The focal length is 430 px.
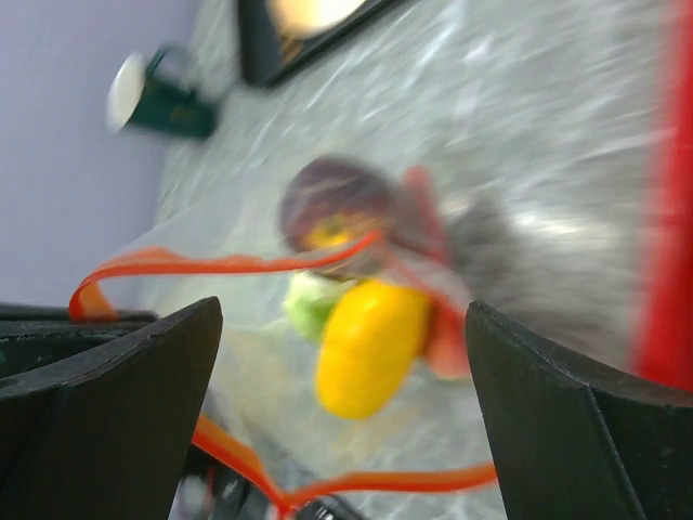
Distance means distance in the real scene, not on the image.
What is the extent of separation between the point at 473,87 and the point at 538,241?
0.458ft

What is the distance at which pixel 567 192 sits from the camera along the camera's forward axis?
29.7 cm

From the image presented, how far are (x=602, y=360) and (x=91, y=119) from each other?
2.280 feet

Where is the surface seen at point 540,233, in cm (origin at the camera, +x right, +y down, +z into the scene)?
(13.4, -1.8, 30.6)

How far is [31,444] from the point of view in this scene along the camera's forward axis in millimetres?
65

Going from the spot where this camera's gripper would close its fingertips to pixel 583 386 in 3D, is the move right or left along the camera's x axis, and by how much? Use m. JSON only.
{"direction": "right", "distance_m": 0.046}

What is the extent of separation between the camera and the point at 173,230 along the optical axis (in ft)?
2.097

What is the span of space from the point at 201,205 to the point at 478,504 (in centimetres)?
48.8

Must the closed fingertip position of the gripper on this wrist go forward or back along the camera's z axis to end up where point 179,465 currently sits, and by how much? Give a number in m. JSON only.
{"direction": "back", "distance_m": 0.032}

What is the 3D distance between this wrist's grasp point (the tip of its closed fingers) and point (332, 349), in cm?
12.7

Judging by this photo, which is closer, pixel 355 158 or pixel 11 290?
pixel 355 158

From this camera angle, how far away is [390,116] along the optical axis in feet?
1.316

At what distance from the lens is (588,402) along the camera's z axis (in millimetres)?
70

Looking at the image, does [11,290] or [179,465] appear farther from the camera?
[11,290]

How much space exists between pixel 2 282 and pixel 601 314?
2.357 feet

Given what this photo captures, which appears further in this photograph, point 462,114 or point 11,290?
point 11,290

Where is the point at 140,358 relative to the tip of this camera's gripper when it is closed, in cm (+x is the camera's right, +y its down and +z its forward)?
(-4.4, 0.4, -5.3)

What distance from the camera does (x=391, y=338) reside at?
0.257 metres

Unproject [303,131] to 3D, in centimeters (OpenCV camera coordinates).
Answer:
(-5.7, -14.1, 47.6)

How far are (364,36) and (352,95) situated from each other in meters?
0.061

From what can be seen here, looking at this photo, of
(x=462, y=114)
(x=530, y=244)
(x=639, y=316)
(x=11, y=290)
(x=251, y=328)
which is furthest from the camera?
(x=11, y=290)

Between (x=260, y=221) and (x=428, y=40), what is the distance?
0.268m

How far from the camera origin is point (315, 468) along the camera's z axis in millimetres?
421

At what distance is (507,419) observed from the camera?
10.7 centimetres

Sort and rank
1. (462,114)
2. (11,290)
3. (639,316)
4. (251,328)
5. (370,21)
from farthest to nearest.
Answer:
(11,290)
(251,328)
(370,21)
(462,114)
(639,316)

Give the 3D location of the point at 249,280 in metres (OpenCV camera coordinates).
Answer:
(-0.127, 0.027, 0.512)

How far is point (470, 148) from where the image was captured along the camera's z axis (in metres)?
0.346
